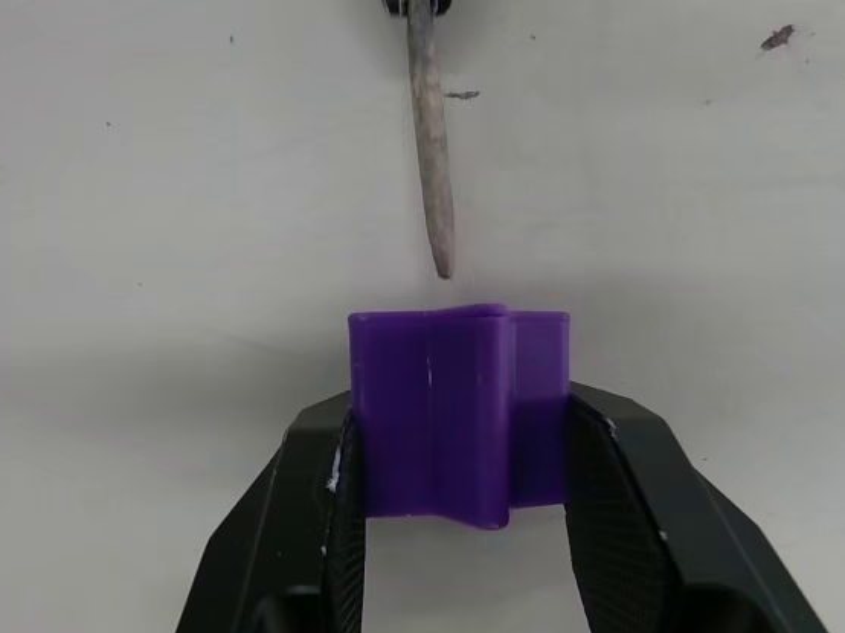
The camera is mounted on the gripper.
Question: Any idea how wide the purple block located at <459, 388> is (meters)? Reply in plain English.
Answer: The purple block located at <459, 388> is roughly 0.030 meters across.

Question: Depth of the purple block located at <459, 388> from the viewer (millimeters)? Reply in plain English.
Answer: The depth of the purple block located at <459, 388> is 81 millimeters.

